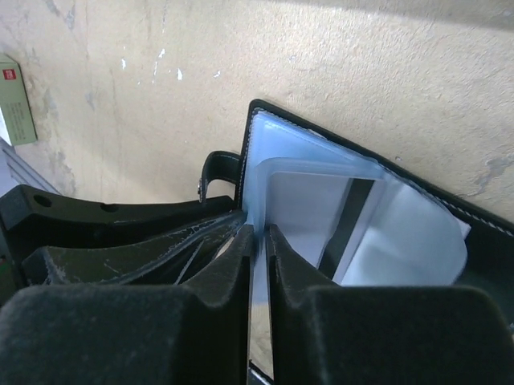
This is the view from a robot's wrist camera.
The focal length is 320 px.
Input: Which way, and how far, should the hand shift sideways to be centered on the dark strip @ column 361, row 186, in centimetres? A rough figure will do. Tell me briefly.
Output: It comes to 5 cm right.
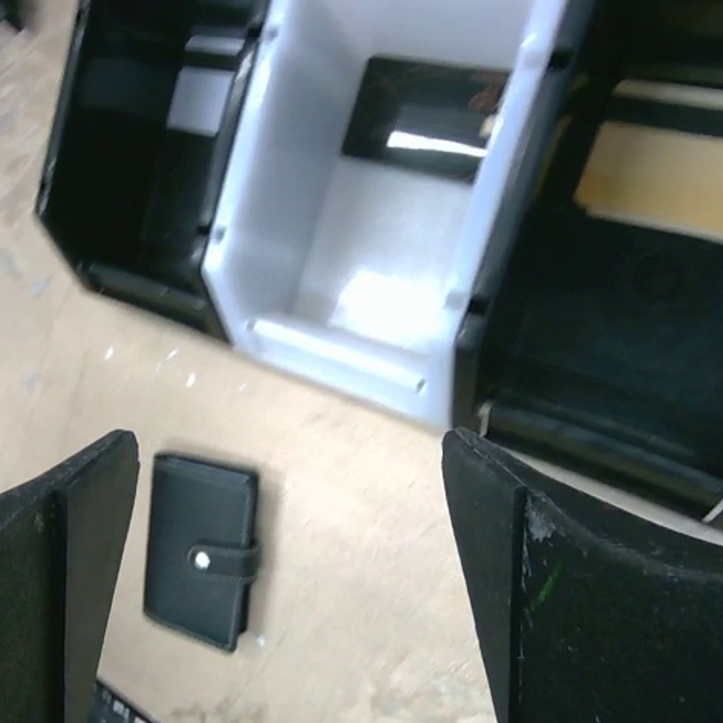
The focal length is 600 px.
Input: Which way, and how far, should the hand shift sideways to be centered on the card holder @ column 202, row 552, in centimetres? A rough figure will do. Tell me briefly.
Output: It comes to 5 cm left.
